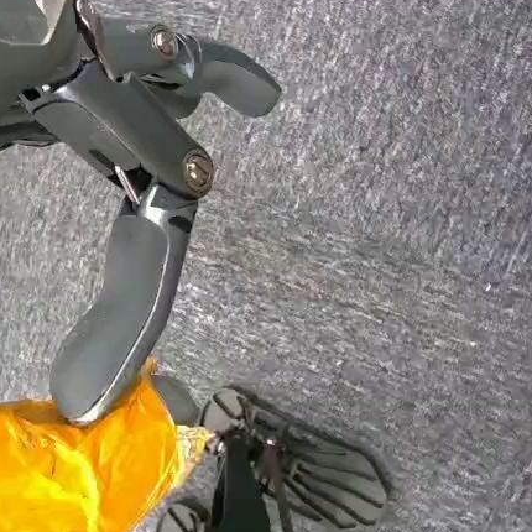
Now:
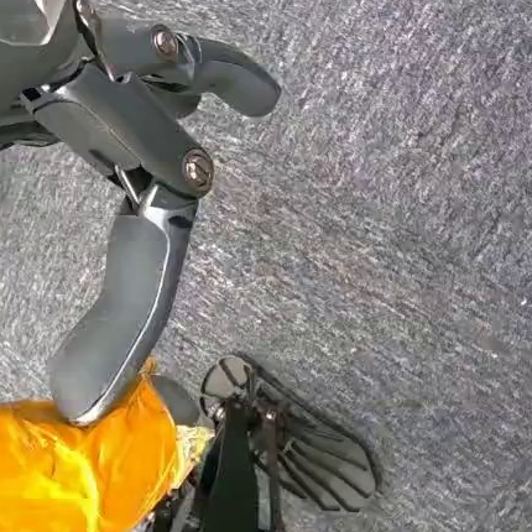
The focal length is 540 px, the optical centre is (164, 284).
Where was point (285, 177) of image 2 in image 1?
[244, 208]
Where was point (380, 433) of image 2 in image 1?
[381, 440]
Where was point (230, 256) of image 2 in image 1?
[206, 292]
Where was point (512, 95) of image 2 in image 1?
[436, 100]
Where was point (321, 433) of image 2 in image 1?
[323, 450]
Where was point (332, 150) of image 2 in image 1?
[283, 176]
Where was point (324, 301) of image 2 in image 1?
[303, 319]
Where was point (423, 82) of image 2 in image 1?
[355, 101]
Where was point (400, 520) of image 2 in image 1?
[417, 525]
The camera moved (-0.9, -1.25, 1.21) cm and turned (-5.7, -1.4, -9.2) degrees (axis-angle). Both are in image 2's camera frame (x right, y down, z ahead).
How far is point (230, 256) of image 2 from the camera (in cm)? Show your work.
Match in image 1: (206, 292)
Lens distortion: small
Without the rotation = (206, 292) rotated by (5.7, 1.4, 9.2) degrees = (222, 246)
Disparity in y = 246 - 256 = -10 px
Pixels from centre = 246 - 284 = -38 px
Depth = (focal length · move down - pixels from centre · move ahead) / disparity = (540 · (-1.25) - (-38) · 1.21) / (-10) = (-675 - (-45.98)) / (-10) = -629.02 / (-10) = 62.9 cm
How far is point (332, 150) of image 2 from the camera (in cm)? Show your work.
Match in image 1: (283, 176)
Lens distortion: small
Without the rotation = (283, 176) rotated by (5.7, 1.4, 9.2) degrees = (320, 141)
Disparity in x = 320 - 332 = -12 px
Pixels from centre = 320 - 164 = 156 px
Depth = (focal length · move right - pixels from centre · move ahead) / disparity = (540 · (-0.9) - 156 · 1.21) / (-12) = (-486 - 188.76) / (-12) = -674.76 / (-12) = 56.2 cm
